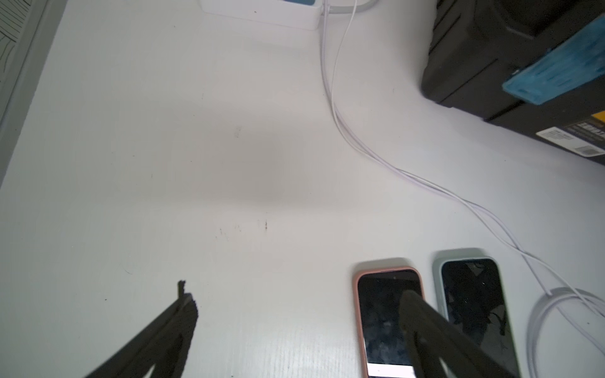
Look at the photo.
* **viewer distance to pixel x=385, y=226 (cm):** 24.1
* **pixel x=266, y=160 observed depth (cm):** 24.5
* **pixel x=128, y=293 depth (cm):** 20.9
